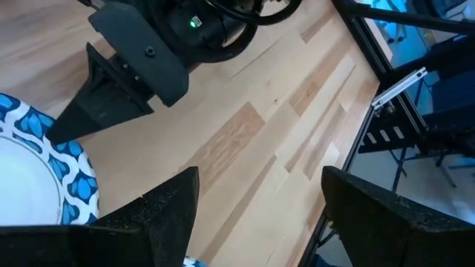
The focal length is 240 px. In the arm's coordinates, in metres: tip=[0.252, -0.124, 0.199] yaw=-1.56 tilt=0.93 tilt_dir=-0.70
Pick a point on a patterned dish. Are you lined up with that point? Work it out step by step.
Patterned dish: at (48, 184)
Going straight down, the gripper lands at: (128, 195)
Error right in the picture ≈ -0.069 m
Error up in the picture ≈ 0.007 m
Picture right, in the arm's axes = (cos(yaw), sin(yaw)) = (cos(-1.56), sin(-1.56)) = (0.011, -1.000)
Picture up, in the arm's axes = (-sin(yaw), cos(yaw)) = (1.000, 0.011)
Move = error right × picture right + error up × picture up = -0.069 × (0.011, -1.000) + 0.007 × (1.000, 0.011) = (0.006, 0.069) m
Goal = tip + move = (0.252, -0.124) + (0.006, 0.069) = (0.258, -0.055) m
Distance to move = √(0.006² + 0.069²) = 0.069 m
Lined up (within 0.02 m)? 0.069 ≥ 0.02, so no
